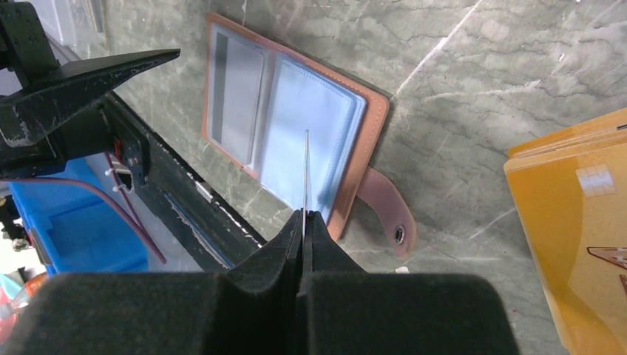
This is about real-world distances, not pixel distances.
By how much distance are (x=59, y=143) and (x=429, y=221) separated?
0.43 meters

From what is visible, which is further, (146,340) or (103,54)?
(103,54)

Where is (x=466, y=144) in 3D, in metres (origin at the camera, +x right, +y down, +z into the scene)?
(0.067, -0.014, 0.145)

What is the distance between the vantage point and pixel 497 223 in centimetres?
14.6

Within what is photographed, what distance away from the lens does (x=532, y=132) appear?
0.13 meters

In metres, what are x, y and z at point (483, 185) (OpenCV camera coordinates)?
(0.075, 0.004, 0.146)

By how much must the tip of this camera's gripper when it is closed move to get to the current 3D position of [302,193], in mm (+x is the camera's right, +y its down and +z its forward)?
(-6, -7, 69)

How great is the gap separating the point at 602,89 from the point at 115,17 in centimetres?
42.3

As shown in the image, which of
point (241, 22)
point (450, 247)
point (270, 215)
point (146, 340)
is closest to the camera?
point (146, 340)

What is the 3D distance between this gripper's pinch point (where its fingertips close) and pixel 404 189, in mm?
58

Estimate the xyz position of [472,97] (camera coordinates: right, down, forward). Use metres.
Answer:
(0.066, -0.034, 0.137)

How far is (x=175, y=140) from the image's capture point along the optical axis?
34.1 cm

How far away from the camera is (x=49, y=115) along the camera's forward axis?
167 millimetres

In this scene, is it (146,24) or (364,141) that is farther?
(146,24)

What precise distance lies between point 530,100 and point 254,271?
0.12 metres

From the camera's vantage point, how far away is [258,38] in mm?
206

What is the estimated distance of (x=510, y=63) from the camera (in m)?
0.12

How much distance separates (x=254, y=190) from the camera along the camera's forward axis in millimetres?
270

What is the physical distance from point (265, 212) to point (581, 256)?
208 millimetres

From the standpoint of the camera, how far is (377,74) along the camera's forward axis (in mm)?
164

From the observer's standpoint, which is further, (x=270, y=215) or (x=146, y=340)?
(x=270, y=215)

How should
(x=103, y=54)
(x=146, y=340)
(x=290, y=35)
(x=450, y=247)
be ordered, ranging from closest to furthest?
(x=146, y=340) → (x=450, y=247) → (x=290, y=35) → (x=103, y=54)

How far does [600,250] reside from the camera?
115mm

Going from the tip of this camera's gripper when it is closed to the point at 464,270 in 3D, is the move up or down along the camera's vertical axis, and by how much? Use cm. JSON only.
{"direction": "down", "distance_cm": 3.0}

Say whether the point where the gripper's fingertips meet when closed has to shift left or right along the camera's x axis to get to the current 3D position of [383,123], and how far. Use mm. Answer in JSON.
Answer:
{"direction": "right", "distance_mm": 39}

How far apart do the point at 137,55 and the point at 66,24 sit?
21.9 cm

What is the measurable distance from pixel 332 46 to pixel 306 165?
0.07 metres
